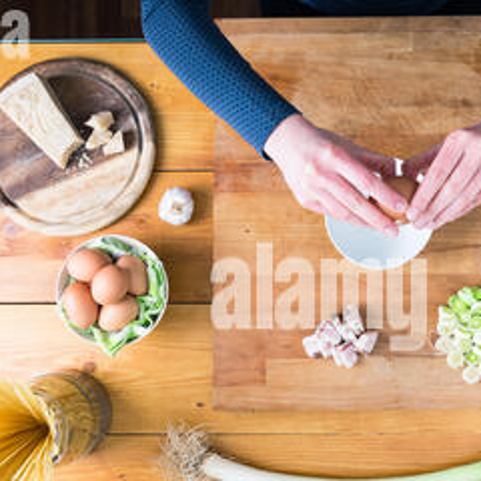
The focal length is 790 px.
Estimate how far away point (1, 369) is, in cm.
108.0
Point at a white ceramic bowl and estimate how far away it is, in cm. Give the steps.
Position in the image: (67, 281)
Opposite edges: (57, 291), (165, 275)
Size in the image = √((165 - 57)² + (291 - 275)²) = 109 px
Actual size ≈ 13.6 cm
Depth = focal length · actual size / size in the image = 790 · 13.6 / 109 = 98.6 cm
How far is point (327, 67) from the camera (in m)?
1.041
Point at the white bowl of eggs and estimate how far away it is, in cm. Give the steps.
Position in the image: (113, 291)
Opposite edges: (95, 343), (131, 239)
Size in the image = √((131 - 95)² + (343 - 239)²) = 110 px
Actual size ≈ 13.5 cm
Depth = focal length · actual size / size in the image = 790 · 13.5 / 110 = 97.0 cm
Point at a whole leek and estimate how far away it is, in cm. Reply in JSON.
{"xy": [217, 467], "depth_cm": 105.0}
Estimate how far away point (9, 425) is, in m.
0.907
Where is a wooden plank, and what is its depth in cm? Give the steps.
Position in the image: (445, 257)
Opposite edges: (333, 405), (425, 33)
Size in the image = √((425 - 333)² + (405 - 33)²) = 383 px
Actual size ≈ 50.7 cm
Depth = focal length · actual size / size in the image = 790 · 50.7 / 383 = 104.6 cm
